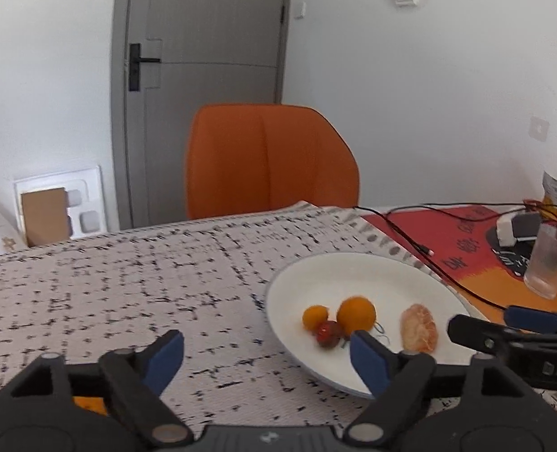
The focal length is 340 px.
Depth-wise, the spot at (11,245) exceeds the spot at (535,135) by five hundred two millimetres.
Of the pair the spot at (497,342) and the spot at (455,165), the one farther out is the spot at (455,165).
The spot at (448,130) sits eight hundred seventy-two millimetres from the camera.
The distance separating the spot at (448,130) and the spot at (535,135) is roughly two hundred eighty-eight millimetres.
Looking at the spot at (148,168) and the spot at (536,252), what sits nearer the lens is the spot at (536,252).
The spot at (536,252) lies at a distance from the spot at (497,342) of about three hundred eighty-nine millimetres.
